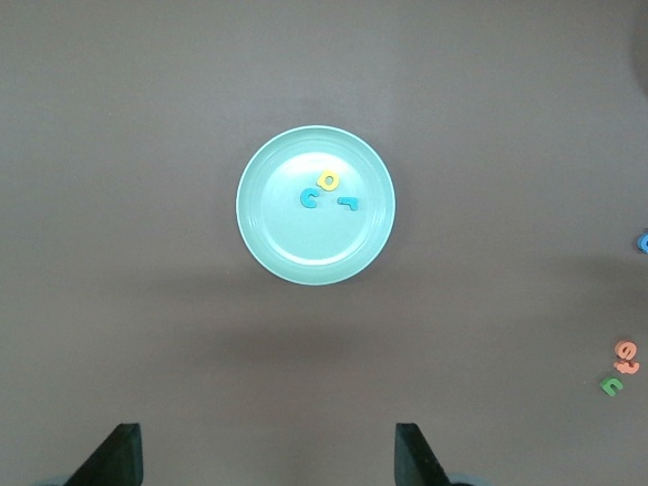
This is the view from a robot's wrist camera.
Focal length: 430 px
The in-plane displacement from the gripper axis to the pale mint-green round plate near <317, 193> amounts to 3.5 centimetres to the right and 12.6 centimetres up.
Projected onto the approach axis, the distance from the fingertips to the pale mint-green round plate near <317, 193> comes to 39.4 centimetres.
